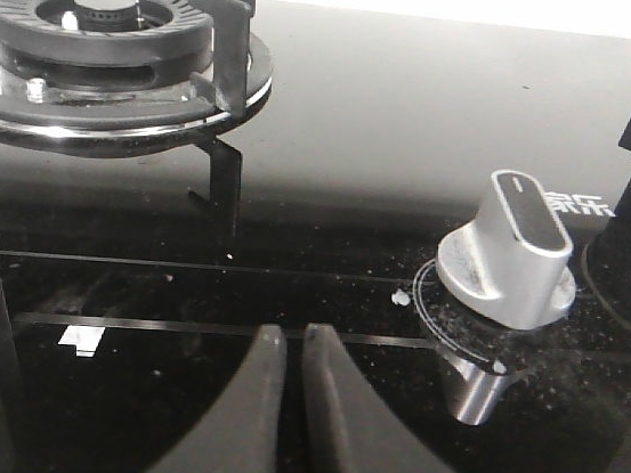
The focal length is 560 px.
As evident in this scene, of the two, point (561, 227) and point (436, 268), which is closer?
point (561, 227)

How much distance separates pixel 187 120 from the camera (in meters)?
0.263

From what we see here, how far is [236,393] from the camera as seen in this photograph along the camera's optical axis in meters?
0.086

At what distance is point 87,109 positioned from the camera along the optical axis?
252 millimetres

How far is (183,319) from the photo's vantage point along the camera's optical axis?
0.176 meters

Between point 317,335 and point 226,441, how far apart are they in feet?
0.119

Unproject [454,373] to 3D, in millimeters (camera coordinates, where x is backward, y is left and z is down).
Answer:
(-170, -41, 40)

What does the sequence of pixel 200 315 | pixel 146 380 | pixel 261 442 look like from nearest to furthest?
pixel 261 442 → pixel 146 380 → pixel 200 315

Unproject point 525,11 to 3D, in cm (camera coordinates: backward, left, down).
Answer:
(-56.6, -21.1, -22.6)

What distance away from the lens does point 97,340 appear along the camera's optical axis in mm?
165

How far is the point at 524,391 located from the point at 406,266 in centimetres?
5.8

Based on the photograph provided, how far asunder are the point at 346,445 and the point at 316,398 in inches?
0.70

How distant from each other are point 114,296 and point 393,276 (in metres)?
0.094

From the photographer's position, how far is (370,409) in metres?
0.084

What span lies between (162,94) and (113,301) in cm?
13.4

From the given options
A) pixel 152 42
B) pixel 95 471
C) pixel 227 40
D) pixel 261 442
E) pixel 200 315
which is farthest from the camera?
pixel 152 42

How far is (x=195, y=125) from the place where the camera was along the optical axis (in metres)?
0.266

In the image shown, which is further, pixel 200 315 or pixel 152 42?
pixel 152 42

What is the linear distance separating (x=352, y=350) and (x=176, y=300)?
5.8 cm

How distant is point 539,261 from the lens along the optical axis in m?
0.158

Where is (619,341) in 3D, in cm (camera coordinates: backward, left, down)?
(-18.9, -9.8, 3.4)

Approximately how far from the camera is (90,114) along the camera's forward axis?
24.9 centimetres

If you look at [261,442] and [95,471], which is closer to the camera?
[261,442]
